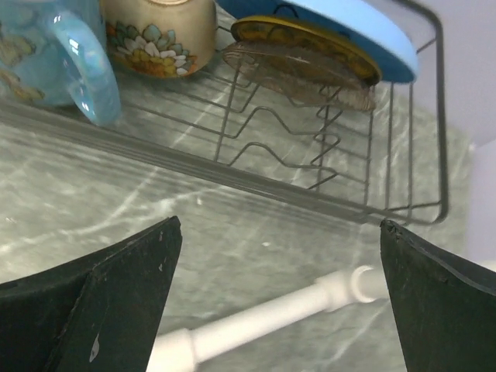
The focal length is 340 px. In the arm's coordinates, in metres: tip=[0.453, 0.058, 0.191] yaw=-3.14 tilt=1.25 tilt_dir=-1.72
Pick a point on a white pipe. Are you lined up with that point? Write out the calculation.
White pipe: pixel (183, 348)
Where the gripper would land, going straight down: (204, 267)
Offset right in the image ≈ -0.015 m
Offset up in the image ≈ -0.063 m
Image right, in the arm's axes = (cos(yaw), sin(yaw)) = (cos(-3.14), sin(-3.14)) = (-1.000, -0.002)
Image up, in the arm's axes = (-sin(yaw), cos(yaw)) = (0.002, -1.000)
Move = offset right × image right + offset up × image up = -0.015 × (-1.000, -0.002) + (-0.063) × (0.002, -1.000) = (0.015, 0.063) m
New position = tip + move = (0.453, 0.058) + (0.015, 0.063) = (0.468, 0.121) m
Distance to move = √(0.015² + 0.063²) = 0.065 m
Lined up (within 0.02 m)? 0.065 ≥ 0.02, so no
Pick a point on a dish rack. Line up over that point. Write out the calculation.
Dish rack: pixel (206, 127)
Where the gripper would land, going straight down: (204, 267)
Offset right in the image ≈ -0.011 m
Offset up in the image ≈ 0.139 m
Image right, in the arm's axes = (cos(yaw), sin(yaw)) = (cos(-3.14), sin(-3.14)) = (-1.000, -0.002)
Image up, in the arm's axes = (-sin(yaw), cos(yaw)) = (0.002, -1.000)
Move = offset right × image right + offset up × image up = -0.011 × (-1.000, -0.002) + 0.139 × (0.002, -1.000) = (0.011, -0.139) m
New position = tip + move = (0.453, 0.058) + (0.011, -0.139) = (0.464, -0.081) m
Distance to move = √(0.011² + (-0.139)²) = 0.139 m
Lined up before the move (within 0.02 m)? 0.139 ≥ 0.02, so no
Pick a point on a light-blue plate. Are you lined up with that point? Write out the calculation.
Light-blue plate: pixel (349, 17)
Where the gripper would land, going straight down: (204, 267)
Offset right in the image ≈ 0.051 m
Offset up in the image ≈ 0.149 m
Image right, in the arm's axes = (cos(yaw), sin(yaw)) = (cos(-3.14), sin(-3.14)) = (-1.000, -0.002)
Image up, in the arm's axes = (-sin(yaw), cos(yaw)) = (0.002, -1.000)
Move = offset right × image right + offset up × image up = 0.051 × (-1.000, -0.002) + 0.149 × (0.002, -1.000) = (-0.051, -0.149) m
New position = tip + move = (0.453, 0.058) + (-0.051, -0.149) = (0.402, -0.091) m
Distance to move = √((-0.051)² + (-0.149)²) = 0.157 m
Lined up (within 0.02 m)? 0.157 ≥ 0.02, so no
